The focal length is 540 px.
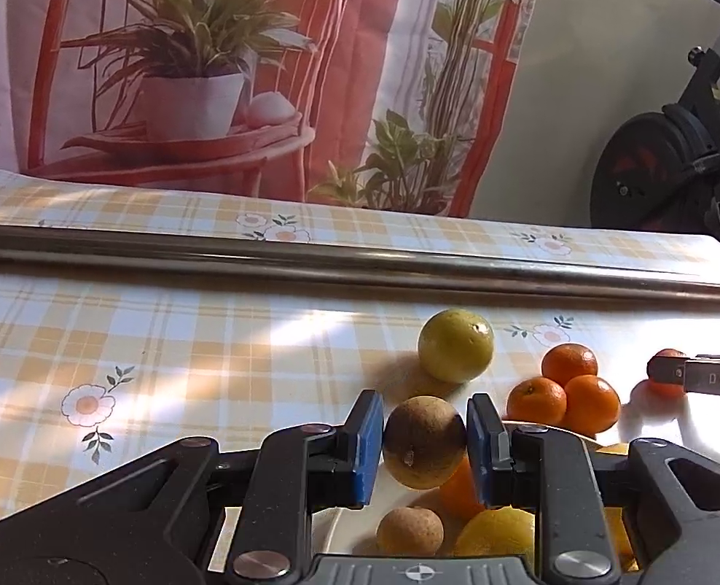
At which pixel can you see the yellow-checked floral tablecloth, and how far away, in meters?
(66, 349), 0.297 meters

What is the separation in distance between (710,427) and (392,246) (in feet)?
0.98

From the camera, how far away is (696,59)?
107.5 centimetres

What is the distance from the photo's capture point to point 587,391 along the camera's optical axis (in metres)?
0.30

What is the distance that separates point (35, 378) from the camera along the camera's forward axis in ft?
0.89

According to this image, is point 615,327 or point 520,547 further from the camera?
point 615,327

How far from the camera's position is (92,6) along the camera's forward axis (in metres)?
0.47

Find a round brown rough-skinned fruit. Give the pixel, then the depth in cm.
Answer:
(424, 443), 14.0 cm

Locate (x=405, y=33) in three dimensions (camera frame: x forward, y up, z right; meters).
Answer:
(0.797, 0.411, 0.065)

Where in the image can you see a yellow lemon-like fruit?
[498, 532]

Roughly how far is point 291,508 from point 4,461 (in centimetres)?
23.2

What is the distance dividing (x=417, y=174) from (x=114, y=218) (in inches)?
26.60

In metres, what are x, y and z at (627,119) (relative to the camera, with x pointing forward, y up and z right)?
(1.476, 0.533, 0.816)

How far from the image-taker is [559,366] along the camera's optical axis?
32.9cm

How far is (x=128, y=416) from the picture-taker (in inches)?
10.61

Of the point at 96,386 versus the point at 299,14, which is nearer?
the point at 96,386

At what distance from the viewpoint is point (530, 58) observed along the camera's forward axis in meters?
1.34

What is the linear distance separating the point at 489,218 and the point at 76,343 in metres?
1.44

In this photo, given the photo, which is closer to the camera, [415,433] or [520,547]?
[415,433]

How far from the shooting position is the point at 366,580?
59 mm
